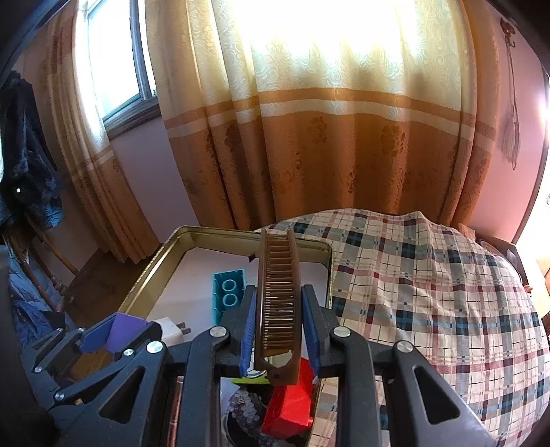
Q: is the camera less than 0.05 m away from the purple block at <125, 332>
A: no
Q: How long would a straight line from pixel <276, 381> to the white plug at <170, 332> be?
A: Around 0.125 m, point to point.
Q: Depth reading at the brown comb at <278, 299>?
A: Estimated at 0.112 m.
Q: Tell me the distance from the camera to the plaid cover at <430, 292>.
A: Maybe 0.202 m.
